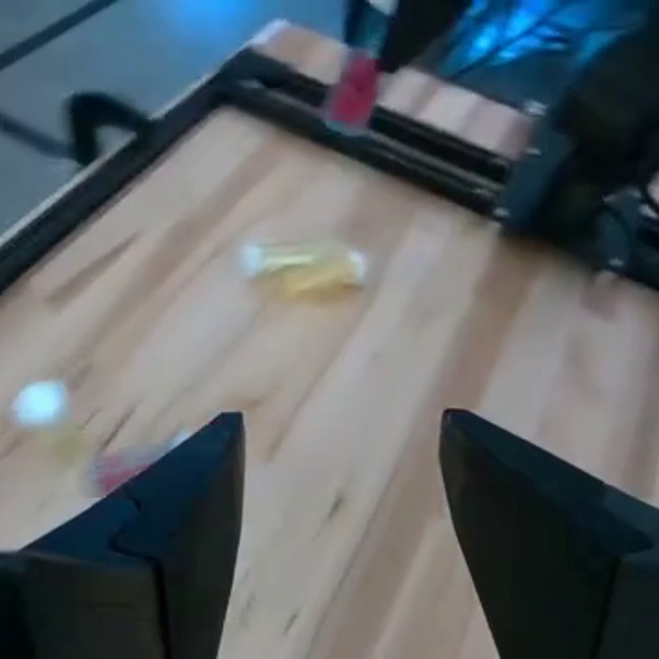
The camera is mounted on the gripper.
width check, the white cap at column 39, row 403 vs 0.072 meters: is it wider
no
